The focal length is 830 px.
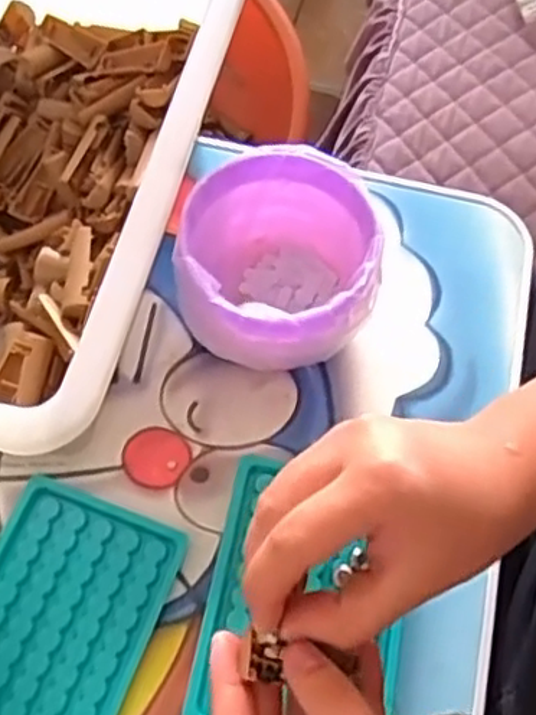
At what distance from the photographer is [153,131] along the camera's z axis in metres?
0.49

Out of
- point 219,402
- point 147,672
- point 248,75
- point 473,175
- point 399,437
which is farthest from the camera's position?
point 248,75

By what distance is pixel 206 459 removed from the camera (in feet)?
1.58

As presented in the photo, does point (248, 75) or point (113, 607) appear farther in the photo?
point (248, 75)

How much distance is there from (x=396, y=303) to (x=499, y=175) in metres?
0.21

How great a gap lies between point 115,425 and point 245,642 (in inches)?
7.22

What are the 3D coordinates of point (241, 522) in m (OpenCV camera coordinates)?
(-0.014, 0.085, 0.453)

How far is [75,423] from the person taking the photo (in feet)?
1.19

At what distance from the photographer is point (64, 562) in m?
0.45

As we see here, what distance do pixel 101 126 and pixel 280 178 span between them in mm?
116

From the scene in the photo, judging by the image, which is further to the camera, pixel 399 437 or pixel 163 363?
pixel 163 363

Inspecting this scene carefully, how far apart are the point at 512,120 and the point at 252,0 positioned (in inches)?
11.82

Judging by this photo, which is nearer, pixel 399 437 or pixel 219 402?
pixel 399 437

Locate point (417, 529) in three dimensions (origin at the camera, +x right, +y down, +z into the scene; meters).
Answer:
(0.054, 0.061, 0.308)

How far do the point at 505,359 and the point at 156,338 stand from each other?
215 millimetres

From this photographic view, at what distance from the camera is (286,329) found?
429 millimetres

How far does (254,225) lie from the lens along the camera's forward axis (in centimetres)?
51.4

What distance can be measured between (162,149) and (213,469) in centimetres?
18.0

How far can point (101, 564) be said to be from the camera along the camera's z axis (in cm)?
45.3

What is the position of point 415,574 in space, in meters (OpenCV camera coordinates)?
(0.055, 0.079, 0.318)

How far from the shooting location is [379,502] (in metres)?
0.30

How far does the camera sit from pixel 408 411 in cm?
49.4

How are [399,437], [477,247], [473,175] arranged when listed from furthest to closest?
[473,175]
[477,247]
[399,437]
